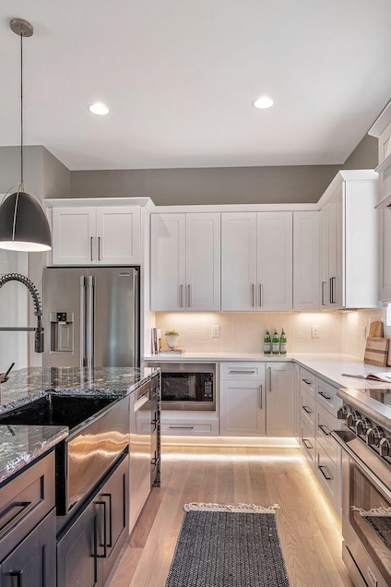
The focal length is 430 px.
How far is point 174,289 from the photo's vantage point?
14.4 ft

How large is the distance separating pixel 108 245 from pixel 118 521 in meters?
2.76

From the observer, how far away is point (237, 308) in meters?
4.33

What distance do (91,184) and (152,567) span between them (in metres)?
3.90

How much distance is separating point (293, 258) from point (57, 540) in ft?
11.6

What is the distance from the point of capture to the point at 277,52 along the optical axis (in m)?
2.73

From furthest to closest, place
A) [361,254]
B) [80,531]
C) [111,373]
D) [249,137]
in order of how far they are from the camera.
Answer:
1. [249,137]
2. [361,254]
3. [111,373]
4. [80,531]

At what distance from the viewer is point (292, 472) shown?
3426mm

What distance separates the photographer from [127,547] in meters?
2.24

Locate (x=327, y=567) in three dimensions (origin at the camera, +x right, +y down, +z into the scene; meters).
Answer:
(0.67, 1.39, 2.04)

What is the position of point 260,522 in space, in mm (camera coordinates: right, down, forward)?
(407, 1435, 2538)

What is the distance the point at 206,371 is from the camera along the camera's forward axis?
157 inches

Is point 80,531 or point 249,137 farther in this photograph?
point 249,137

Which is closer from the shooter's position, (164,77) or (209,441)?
(164,77)

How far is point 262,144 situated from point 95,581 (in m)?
3.74

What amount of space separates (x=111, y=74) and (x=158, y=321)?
8.02 feet

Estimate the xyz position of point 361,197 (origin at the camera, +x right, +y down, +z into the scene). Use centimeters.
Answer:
(127, -71, 330)

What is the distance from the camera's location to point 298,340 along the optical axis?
15.0 ft

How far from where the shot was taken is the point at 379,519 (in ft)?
5.05

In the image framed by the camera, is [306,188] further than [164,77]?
Yes

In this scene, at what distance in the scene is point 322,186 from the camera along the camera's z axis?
15.1 ft

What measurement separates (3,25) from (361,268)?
2.79m

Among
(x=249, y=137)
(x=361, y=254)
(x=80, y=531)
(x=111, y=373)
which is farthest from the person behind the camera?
(x=249, y=137)
